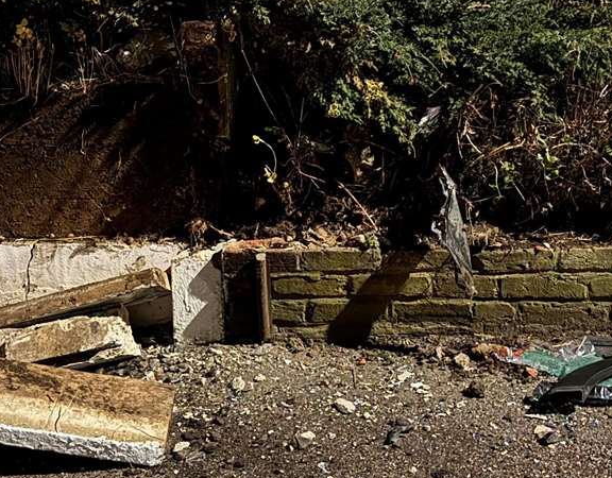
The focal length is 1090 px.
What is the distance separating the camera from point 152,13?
15.2 feet

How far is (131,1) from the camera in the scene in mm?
4614

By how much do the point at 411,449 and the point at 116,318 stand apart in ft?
4.58

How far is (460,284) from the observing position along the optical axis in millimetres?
4639

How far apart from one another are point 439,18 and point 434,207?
33.6 inches

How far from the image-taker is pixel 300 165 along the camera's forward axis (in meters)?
4.75

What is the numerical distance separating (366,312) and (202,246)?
0.77 metres

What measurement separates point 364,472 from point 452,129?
1.61m

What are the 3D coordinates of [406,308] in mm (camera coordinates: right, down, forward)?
(421, 294, 4672)

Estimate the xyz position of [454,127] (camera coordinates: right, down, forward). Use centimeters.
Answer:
(63, -48, 472)

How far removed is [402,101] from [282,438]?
60.9 inches

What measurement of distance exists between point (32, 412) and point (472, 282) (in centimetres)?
189

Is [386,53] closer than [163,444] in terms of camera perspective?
No

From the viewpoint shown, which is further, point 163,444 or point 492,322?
point 492,322

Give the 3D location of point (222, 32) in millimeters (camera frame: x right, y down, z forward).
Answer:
(-358, -885, 4614)

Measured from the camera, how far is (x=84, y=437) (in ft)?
12.5

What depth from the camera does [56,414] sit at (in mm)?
3897

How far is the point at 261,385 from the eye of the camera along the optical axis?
4.46 metres

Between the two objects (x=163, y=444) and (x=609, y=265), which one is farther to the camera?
(x=609, y=265)

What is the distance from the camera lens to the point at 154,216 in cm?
484

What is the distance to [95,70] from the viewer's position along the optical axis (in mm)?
4699
